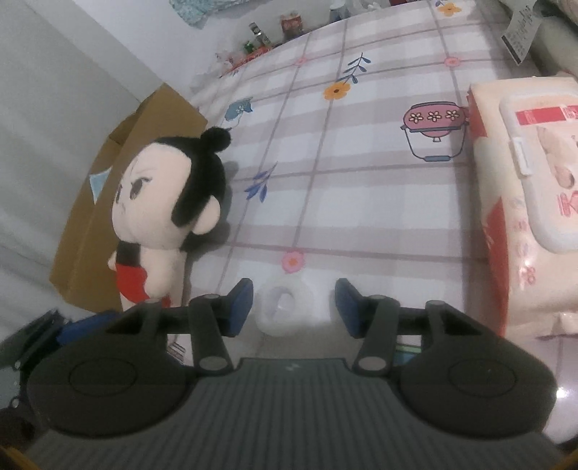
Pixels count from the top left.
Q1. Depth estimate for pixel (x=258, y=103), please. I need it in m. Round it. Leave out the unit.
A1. 0.40

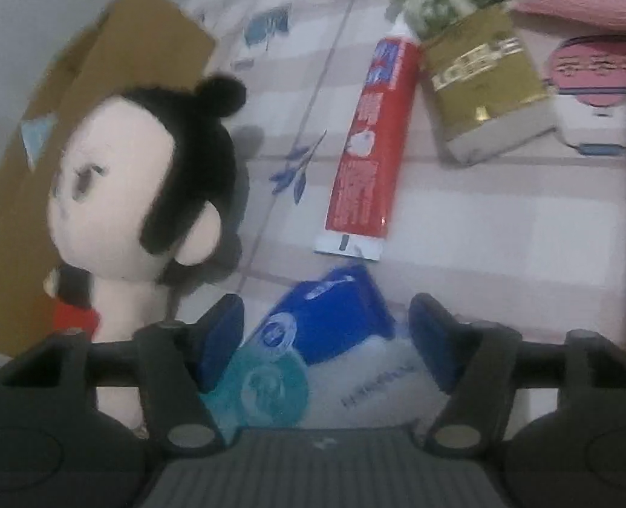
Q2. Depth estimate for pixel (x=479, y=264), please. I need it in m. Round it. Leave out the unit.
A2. 0.20

